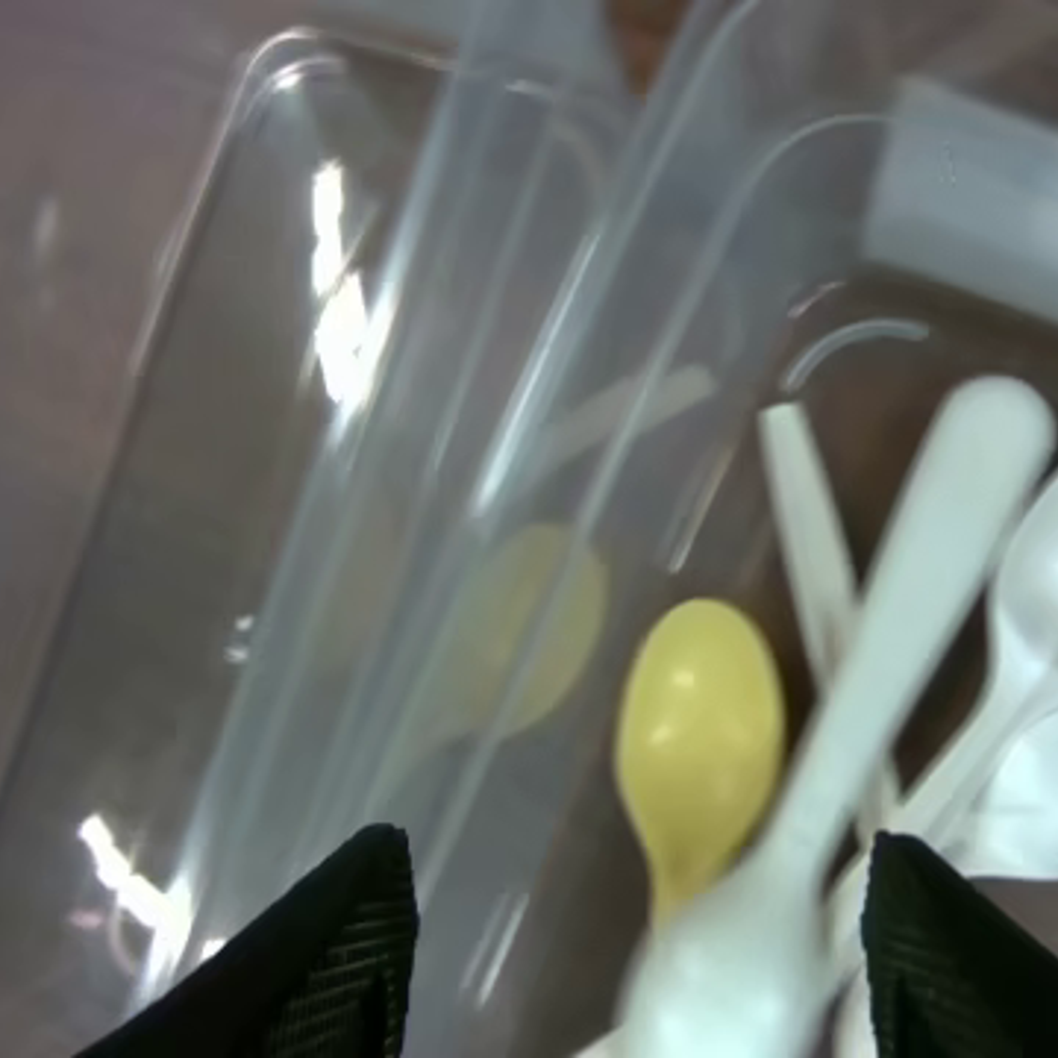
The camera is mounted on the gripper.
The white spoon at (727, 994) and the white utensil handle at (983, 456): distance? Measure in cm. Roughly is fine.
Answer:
12
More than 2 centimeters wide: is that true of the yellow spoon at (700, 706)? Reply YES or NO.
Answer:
YES
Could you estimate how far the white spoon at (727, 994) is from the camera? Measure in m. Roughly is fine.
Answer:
0.18
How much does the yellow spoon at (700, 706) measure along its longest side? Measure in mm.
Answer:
58
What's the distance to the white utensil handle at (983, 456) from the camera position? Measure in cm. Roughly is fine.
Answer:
19
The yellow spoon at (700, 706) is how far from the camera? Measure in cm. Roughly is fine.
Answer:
19
